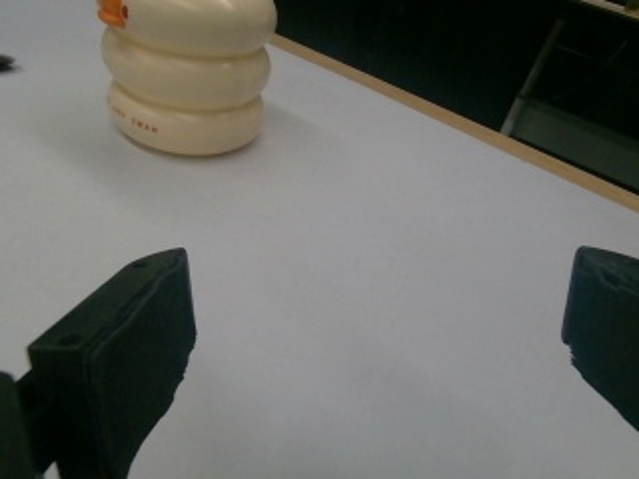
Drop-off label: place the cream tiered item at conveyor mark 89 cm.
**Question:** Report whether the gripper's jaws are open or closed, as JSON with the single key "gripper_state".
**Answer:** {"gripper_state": "open"}

**Question:** Which object has the greater depth, the point at (x=480, y=414) or the point at (x=170, y=128)? Answer in a sentence.
**Answer:** The point at (x=170, y=128) is farther.

**Question:** Checking: how far is the point at (x=370, y=308) from my camera right now? Tell me briefly.
**Answer:** Somewhere near 21.9 cm.

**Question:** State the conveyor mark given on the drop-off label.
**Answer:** 89 cm

**Question:** Can you see whether the point at (x=546, y=28) or the point at (x=338, y=254) is farther from the camera? Answer in a sentence.
**Answer:** That's the point at (x=546, y=28).

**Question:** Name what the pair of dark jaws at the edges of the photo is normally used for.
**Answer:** Gripping and holding objects

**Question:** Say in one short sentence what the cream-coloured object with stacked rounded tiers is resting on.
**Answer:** The cream-coloured tiered object is resting on a pale tabletop.

